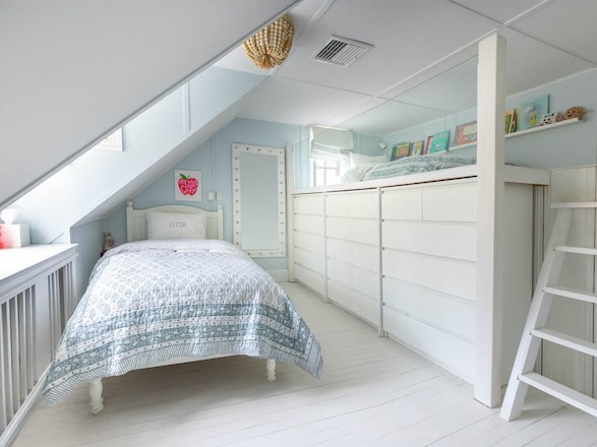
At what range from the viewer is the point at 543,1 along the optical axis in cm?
161

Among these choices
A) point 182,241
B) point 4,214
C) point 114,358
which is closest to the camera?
point 114,358

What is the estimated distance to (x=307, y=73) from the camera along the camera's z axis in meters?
2.47

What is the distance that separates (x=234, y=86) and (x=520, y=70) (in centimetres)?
238

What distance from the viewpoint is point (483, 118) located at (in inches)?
55.9

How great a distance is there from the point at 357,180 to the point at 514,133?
1.58 metres

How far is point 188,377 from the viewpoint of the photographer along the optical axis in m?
1.72

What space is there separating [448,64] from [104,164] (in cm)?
261

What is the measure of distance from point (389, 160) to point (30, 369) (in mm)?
2693

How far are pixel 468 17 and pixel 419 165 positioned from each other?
0.91 meters

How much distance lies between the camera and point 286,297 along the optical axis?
64.5 inches

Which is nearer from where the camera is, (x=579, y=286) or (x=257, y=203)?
(x=579, y=286)

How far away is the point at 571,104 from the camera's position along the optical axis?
242cm

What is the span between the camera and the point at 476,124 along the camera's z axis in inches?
60.4

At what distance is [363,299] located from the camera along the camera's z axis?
2469mm

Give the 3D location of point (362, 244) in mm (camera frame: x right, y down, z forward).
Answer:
(551, 179, 2469)

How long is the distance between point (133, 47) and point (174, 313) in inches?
45.6

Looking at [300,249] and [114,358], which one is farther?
[300,249]

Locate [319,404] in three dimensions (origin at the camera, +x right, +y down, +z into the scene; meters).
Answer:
(0.11, 0.91, 1.45)

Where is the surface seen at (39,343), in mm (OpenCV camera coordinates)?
(-1406, 654, 1580)

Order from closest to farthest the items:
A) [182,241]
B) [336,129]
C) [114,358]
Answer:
[114,358]
[182,241]
[336,129]

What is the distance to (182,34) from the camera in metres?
0.75
